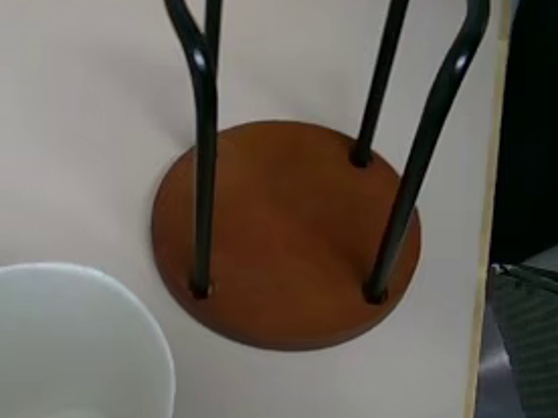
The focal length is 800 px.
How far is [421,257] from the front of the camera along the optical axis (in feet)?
1.052

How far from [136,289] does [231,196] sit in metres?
0.054

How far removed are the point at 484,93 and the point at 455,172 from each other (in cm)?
4.8

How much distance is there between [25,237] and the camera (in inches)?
12.21

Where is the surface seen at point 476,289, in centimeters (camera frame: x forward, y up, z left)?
(31.5, -3.1, -7.2)

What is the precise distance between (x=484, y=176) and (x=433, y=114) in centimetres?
12.3

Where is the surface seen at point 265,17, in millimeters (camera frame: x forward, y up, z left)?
(391, 92, 7)

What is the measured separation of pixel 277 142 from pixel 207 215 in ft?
0.275

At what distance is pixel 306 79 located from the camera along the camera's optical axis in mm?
368

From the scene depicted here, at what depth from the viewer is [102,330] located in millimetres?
222

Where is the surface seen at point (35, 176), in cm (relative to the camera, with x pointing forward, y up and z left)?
(32.7, 1.4, 10.3)

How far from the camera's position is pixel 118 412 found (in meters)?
0.268

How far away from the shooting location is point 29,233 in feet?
1.020

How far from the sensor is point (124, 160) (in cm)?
33.6

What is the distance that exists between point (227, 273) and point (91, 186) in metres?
0.072

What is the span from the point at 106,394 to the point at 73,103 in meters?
0.147

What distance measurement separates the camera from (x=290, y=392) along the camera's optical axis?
283mm

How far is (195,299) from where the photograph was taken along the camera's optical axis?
29.3 centimetres
